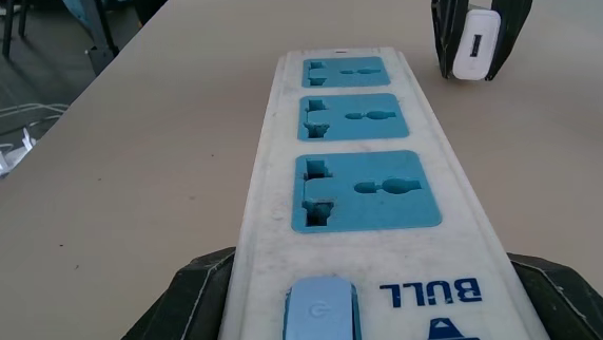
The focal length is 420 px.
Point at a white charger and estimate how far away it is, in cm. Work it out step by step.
Position in the image: (477, 48)
Endpoints: (468, 80), (485, 10)
Span in the image = √((485 − 468)² + (80 − 10)²) = 72 px
Actual span ≈ 4.0 cm
Distance = focal length × actual span ÷ span in the image = 420 × 4.0 ÷ 72 = 23.3 cm
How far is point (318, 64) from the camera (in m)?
0.166
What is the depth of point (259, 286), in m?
0.074
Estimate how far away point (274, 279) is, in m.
0.076
